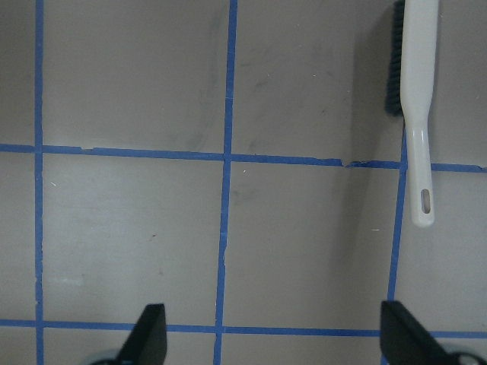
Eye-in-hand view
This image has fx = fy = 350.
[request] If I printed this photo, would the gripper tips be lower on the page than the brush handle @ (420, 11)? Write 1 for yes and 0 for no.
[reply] 1.
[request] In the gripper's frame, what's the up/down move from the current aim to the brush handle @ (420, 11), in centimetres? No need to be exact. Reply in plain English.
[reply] The vertical component of the brush handle @ (420, 11)'s offset from the gripper axis, in the wrist image, is 23 cm up.
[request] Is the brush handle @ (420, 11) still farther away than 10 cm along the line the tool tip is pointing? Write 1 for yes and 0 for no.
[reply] 1
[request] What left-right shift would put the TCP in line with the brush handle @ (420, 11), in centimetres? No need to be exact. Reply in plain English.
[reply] I need to move sideways to line up with the brush handle @ (420, 11), and the move is 19 cm right.
